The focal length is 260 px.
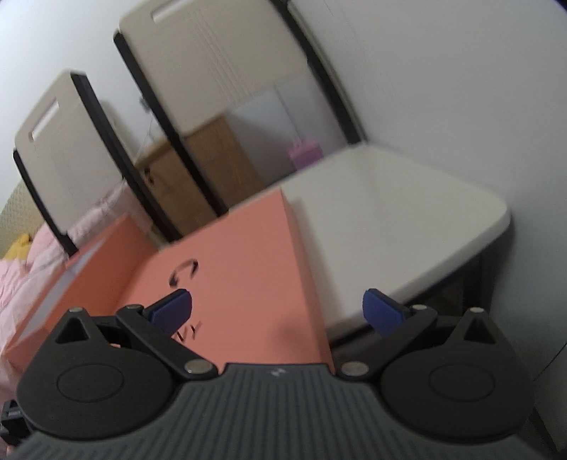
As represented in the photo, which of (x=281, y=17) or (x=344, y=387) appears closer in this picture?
(x=344, y=387)

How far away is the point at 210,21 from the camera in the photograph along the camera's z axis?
1.290 feet

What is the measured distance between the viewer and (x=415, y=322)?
74 mm

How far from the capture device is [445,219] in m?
0.241

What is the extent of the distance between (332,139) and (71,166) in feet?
2.506

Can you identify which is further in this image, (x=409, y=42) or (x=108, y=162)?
(x=108, y=162)

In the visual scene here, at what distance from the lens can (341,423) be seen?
0.125 feet

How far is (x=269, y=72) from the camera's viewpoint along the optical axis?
448mm

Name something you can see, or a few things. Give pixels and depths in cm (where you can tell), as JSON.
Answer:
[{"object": "wooden cabinet", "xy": [212, 159], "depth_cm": 96.4}, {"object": "pink box", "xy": [226, 283]}, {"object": "white table", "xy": [389, 219], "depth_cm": 29.1}]

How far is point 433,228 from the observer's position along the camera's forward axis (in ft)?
0.790

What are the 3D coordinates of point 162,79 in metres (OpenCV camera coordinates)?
(-0.224, -0.295, 0.431)

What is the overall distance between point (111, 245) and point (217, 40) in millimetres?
437

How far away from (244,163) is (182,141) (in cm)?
52.2

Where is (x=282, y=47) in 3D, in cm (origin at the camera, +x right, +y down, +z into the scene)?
(1.4, -35.1, 42.9)

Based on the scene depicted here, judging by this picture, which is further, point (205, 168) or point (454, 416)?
point (205, 168)

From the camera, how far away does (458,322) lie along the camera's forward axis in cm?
7.2

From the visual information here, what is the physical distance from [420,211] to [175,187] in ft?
2.971

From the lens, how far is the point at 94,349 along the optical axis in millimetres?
53
